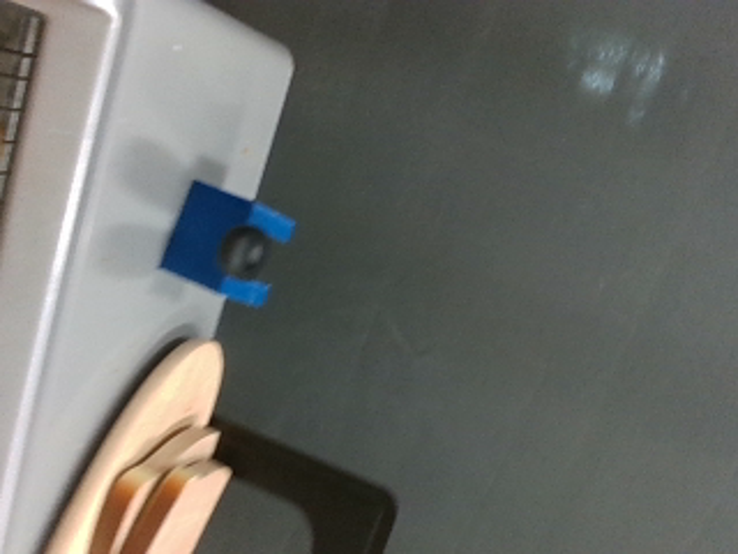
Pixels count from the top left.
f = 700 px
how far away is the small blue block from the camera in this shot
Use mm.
~354 millimeters
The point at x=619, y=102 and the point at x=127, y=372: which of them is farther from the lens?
the point at x=619, y=102
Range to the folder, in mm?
I don't see any folder in this image.
